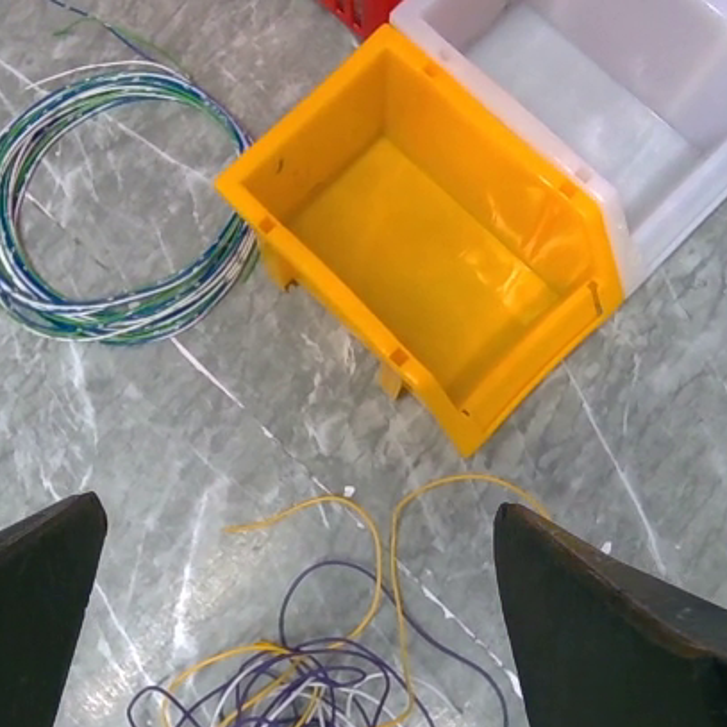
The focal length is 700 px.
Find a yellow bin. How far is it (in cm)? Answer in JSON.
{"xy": [390, 197], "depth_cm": 40.8}
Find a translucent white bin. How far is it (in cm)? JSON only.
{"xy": [649, 97], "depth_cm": 40.0}
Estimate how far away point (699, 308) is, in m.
0.39
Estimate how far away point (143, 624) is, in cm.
38.3
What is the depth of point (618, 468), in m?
0.38
